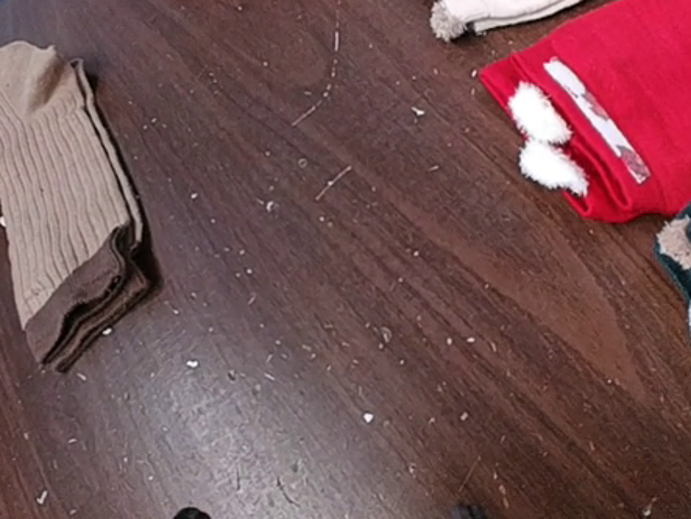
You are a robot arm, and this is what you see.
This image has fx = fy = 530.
Next, the distance between the spot at <348, 181> and the spot at <228, 440>. Measure in cm. Answer in JSON.
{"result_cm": 10.6}
ok so the tan sock at <55, 190> and the spot at <450, 206>, which one is further away from the camera in this shot
Answer in JSON.
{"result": "tan sock at <55, 190>"}
Camera-to-spot at <604, 320> range (cm)? Answer in JSON.
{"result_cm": 15.2}
what is distance of the spot at <348, 181> to the camera
Measure in cm. Answer in JSON.
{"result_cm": 20.1}
Which sits further from the lens, the red socks at <688, 114> or the spot at <139, 5>? Answer in JSON.
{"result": "spot at <139, 5>"}
i need the depth for the spot at <542, 98>
Measure in cm. Answer in JSON.
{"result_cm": 16.8}
